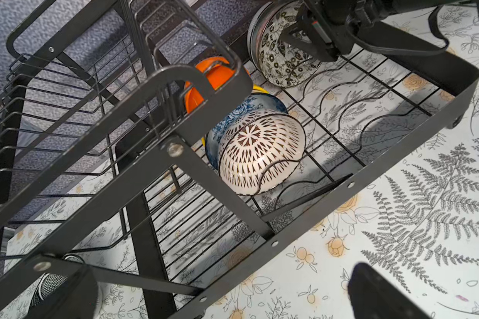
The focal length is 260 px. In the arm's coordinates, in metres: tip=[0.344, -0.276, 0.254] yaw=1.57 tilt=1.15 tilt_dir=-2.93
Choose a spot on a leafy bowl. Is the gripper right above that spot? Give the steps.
Leafy bowl: at (283, 63)
Spot straight below the gripper: (321, 309)
Error right in the picture ≈ 0.020 m (as if seen from straight overhead; perspective puts the point's pixel left of the landing spot)
Error up in the picture ≈ 0.278 m
Picture right, in the arm's axes = (cos(yaw), sin(yaw)) = (cos(1.57), sin(1.57)) = (0.001, 1.000)
Picture up, in the arm's axes = (-sin(yaw), cos(yaw)) = (-1.000, 0.001)
Move = error right * picture right + error up * picture up = 0.020 * (0.001, 1.000) + 0.278 * (-1.000, 0.001) = (-0.278, 0.020) m
Goal = tip + move = (0.344, -0.276) + (-0.278, 0.020) = (0.066, -0.256) m
Distance to move = sqrt((-0.278)^2 + 0.020^2) = 0.279 m
Lined up (within 0.02 m)? 0.279 >= 0.02, so no
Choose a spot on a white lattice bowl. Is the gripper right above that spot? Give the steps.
White lattice bowl: at (259, 154)
Spot straight below the gripper: (321, 309)
Error right in the picture ≈ -0.030 m
Error up in the picture ≈ 0.147 m
Picture right, in the arm's axes = (cos(yaw), sin(yaw)) = (cos(1.57), sin(1.57)) = (0.001, 1.000)
Picture up, in the arm's axes = (-sin(yaw), cos(yaw)) = (-1.000, 0.001)
Move = error right * picture right + error up * picture up = -0.030 * (0.001, 1.000) + 0.147 * (-1.000, 0.001) = (-0.147, -0.030) m
Goal = tip + move = (0.344, -0.276) + (-0.147, -0.030) = (0.197, -0.306) m
Distance to move = sqrt((-0.147)^2 + (-0.030)^2) = 0.150 m
Lined up (within 0.02 m)? 0.150 >= 0.02, so no
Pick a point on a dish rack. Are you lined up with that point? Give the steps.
Dish rack: at (378, 162)
Spot straight below the gripper: (321, 309)
Error right in the picture ≈ 0.089 m
Error up in the picture ≈ 0.110 m
Picture right, in the arm's axes = (cos(yaw), sin(yaw)) = (cos(1.57), sin(1.57)) = (0.001, 1.000)
Picture up, in the arm's axes = (-sin(yaw), cos(yaw)) = (-1.000, 0.001)
Move = error right * picture right + error up * picture up = 0.089 * (0.001, 1.000) + 0.110 * (-1.000, 0.001) = (-0.110, 0.089) m
Goal = tip + move = (0.344, -0.276) + (-0.110, 0.089) = (0.234, -0.187) m
Distance to move = sqrt((-0.110)^2 + 0.089^2) = 0.141 m
Lined up (within 0.02 m)? 0.141 >= 0.02, so no
